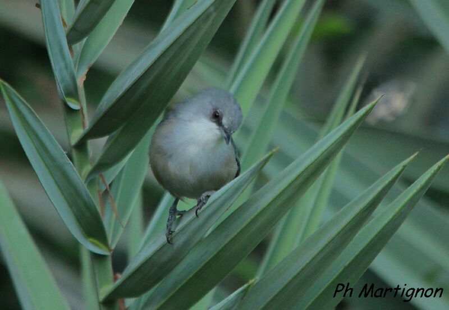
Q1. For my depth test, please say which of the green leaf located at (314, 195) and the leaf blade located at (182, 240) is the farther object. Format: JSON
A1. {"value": "green leaf"}

